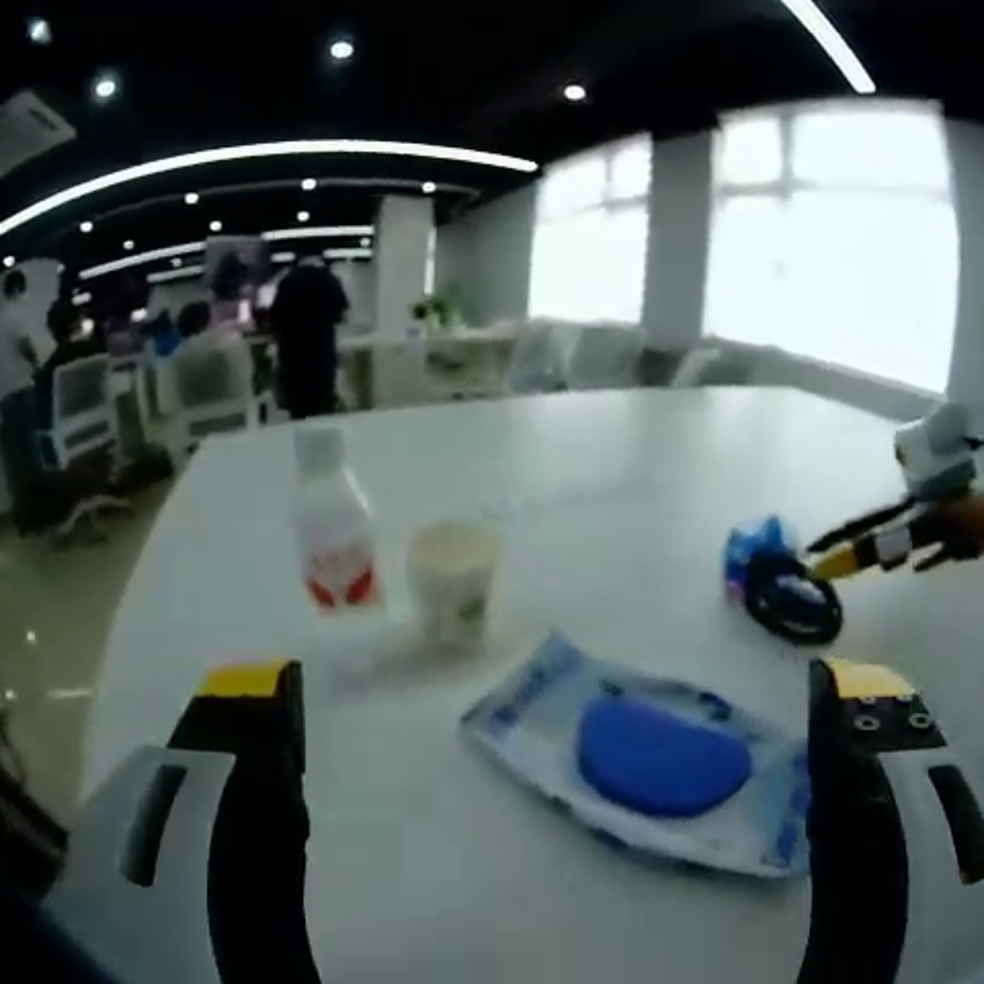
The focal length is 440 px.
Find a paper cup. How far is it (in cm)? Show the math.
Position in the image: (449, 554)
Edge pixels: (408, 575), (488, 591)
Apparent span = √((488 − 408)² + (591 − 575)²) = 82 px
Physical span ≈ 5.6 cm
Distance = focal length × physical span / apparent span = 440 × 5.6 / 82 = 30.0 cm
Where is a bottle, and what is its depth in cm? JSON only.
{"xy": [333, 513], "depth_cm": 22.7}
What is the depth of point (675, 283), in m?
2.887
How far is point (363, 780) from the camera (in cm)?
18.8
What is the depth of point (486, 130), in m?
3.246
